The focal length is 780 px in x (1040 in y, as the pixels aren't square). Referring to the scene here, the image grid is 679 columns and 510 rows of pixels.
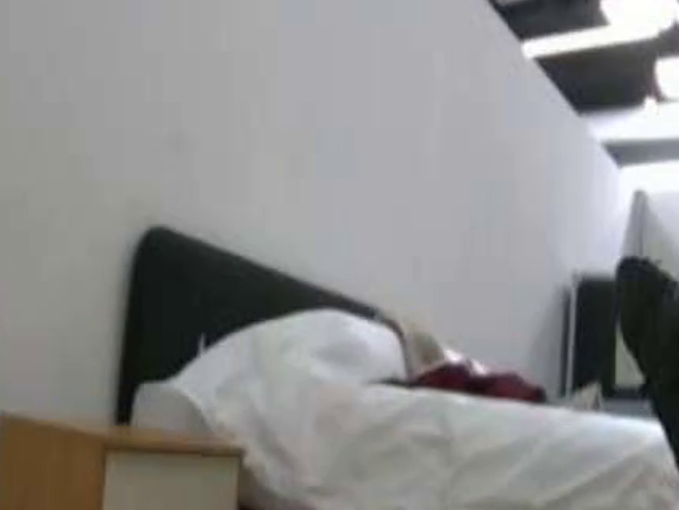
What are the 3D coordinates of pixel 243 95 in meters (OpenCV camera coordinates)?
(-0.293, -0.358, 2.329)

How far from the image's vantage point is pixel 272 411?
1650 millimetres

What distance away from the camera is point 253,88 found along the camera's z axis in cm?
236.0

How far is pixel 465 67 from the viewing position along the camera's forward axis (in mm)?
3553

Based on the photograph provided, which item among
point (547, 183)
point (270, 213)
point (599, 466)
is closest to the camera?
point (599, 466)

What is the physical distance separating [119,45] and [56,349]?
598 mm

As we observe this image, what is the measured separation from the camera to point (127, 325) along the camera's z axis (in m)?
1.959

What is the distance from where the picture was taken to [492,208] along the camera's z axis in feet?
12.341

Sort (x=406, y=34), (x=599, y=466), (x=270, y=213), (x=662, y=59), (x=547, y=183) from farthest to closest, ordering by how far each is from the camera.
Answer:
(x=662, y=59) → (x=547, y=183) → (x=406, y=34) → (x=270, y=213) → (x=599, y=466)

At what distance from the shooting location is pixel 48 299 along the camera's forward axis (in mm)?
1766

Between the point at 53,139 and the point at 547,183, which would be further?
the point at 547,183

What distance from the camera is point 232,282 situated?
220.2 cm

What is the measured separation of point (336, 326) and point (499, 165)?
6.892 ft

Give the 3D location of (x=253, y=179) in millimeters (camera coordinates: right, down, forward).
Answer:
(-268, -170, 2360)

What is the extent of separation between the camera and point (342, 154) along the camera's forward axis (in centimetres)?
275.4

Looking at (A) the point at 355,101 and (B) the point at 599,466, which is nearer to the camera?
(B) the point at 599,466

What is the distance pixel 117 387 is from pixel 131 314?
14.7 centimetres

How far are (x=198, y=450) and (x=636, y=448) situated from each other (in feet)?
2.468

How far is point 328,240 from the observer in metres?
2.676

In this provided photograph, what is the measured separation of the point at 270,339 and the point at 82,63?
0.682 meters

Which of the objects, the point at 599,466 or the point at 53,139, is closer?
the point at 599,466

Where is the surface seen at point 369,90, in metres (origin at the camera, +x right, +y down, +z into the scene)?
(0.101, -0.449, 2.900)

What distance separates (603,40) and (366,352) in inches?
222.11
